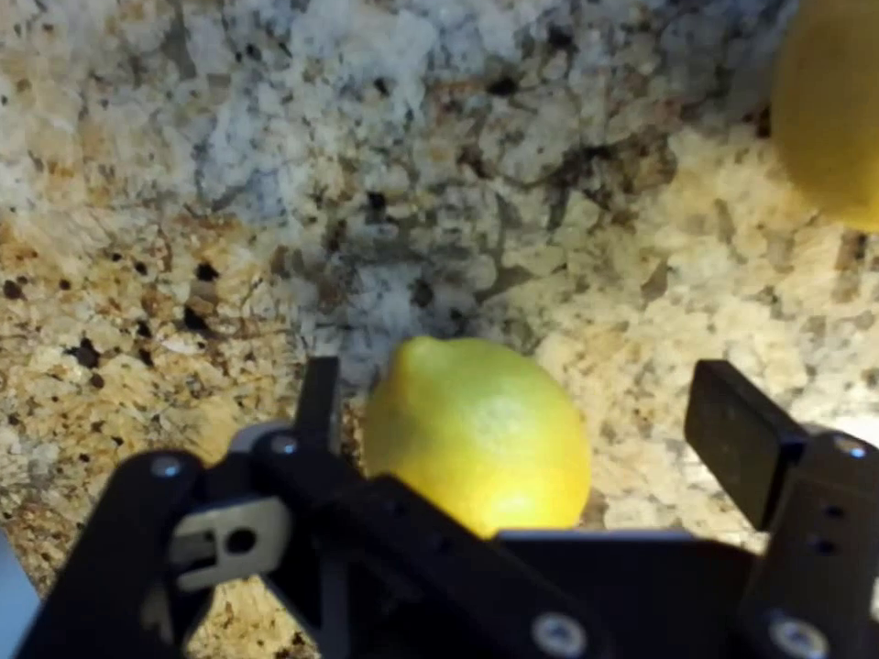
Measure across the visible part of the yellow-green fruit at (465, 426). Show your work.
Actual size ≈ 5.8 cm
Edges: (382, 380), (588, 493)
Size in pixels = √((588 − 382)² + (493 − 380)²) = 235 px
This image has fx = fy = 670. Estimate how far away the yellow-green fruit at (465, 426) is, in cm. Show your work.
Depth = focal length × actual size / size in pixels = 670 × 5.8 / 235 = 16.5 cm
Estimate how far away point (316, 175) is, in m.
0.195
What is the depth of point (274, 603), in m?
0.260
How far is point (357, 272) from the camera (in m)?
0.203
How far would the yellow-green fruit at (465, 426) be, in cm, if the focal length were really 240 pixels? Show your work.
Depth = focal length × actual size / size in pixels = 240 × 5.8 / 235 = 5.9 cm
